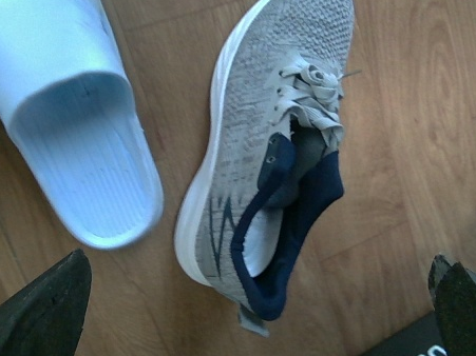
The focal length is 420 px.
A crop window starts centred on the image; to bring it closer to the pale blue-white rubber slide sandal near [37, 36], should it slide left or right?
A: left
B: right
A: left
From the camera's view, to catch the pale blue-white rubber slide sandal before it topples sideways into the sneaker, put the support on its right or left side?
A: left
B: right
B: right
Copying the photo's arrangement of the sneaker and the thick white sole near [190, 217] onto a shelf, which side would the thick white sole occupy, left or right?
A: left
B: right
A: left
